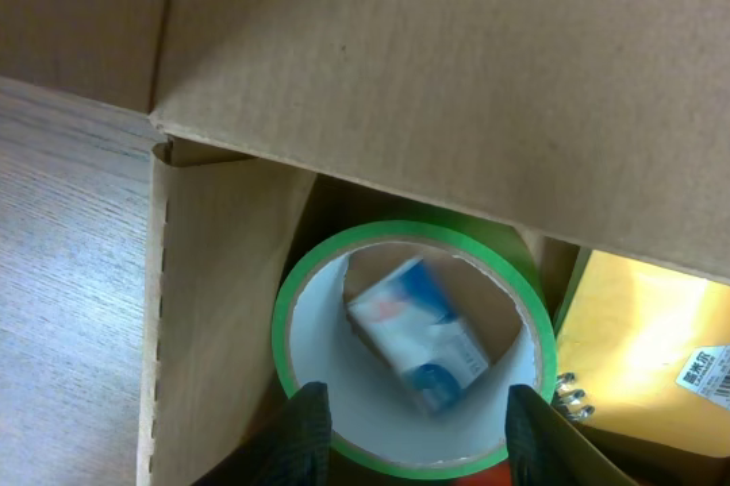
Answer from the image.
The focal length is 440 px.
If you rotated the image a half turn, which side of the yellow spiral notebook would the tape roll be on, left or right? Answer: right
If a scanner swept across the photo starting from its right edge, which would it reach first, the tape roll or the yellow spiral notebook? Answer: the yellow spiral notebook
